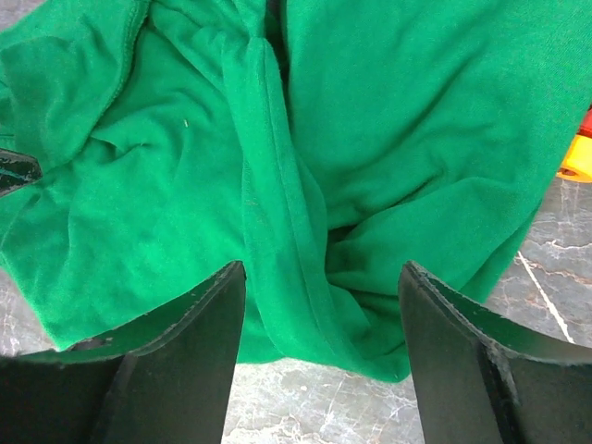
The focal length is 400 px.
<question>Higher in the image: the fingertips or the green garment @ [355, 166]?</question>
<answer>The green garment @ [355, 166]</answer>
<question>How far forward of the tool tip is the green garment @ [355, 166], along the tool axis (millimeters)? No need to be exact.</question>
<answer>About 56 millimeters</answer>
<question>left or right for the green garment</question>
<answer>Right</answer>
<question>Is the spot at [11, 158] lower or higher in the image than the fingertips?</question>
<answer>Higher</answer>
